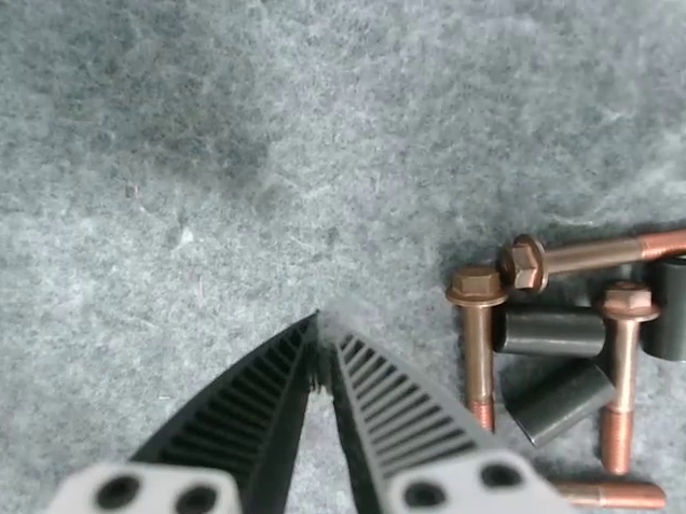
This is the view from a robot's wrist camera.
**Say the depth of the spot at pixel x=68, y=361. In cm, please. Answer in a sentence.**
From the lens, the spot at pixel x=68, y=361 is about 17.0 centimetres away.

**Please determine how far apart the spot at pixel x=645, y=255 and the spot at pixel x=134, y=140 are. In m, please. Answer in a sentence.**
In the real scene, the spot at pixel x=645, y=255 and the spot at pixel x=134, y=140 are separated by 0.176 metres, point to point.

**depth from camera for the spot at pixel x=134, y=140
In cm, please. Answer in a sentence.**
Relative to the camera, the spot at pixel x=134, y=140 sits at a depth of 15.9 centimetres.

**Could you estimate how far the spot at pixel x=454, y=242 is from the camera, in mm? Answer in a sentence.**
Relative to the camera, the spot at pixel x=454, y=242 sits at a depth of 170 millimetres.

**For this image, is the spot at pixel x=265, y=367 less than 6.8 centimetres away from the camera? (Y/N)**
N

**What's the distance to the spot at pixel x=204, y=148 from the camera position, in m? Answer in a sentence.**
The estimated depth of the spot at pixel x=204, y=148 from the camera is 0.160 metres.

